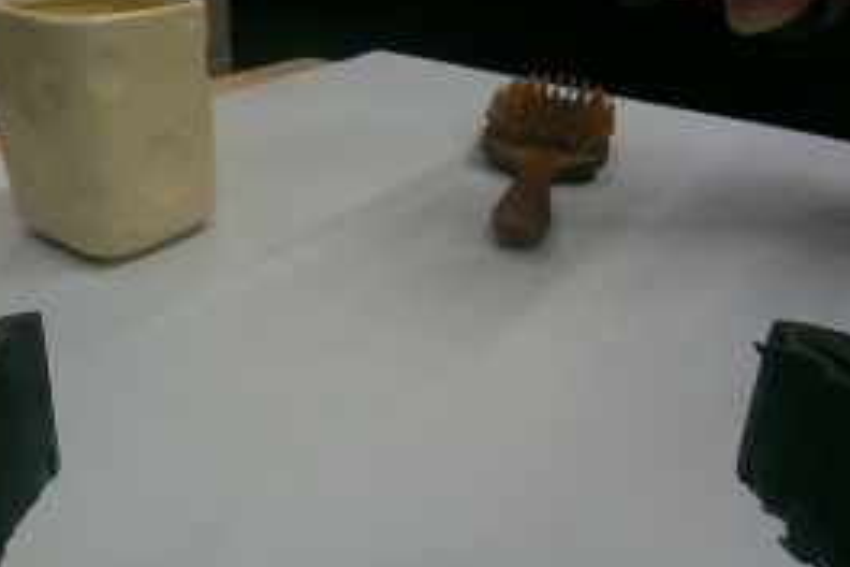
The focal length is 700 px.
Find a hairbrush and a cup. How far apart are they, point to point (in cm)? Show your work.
Hairbrush: at (552, 114), depth ≈ 45.7 cm
Cup: at (91, 49), depth ≈ 27.7 cm
Offset in the image plane ≈ 24.1 cm
Depth offset = 45.7 - 27.7 = 18.0 cm
Distance = sqrt(offset in the image plane^2 + depth offset^2) = sqrt(24.1^2 + 18.0^2) = 30.1 cm
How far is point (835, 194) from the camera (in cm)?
44.5
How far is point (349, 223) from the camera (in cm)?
38.0
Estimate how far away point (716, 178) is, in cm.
45.8
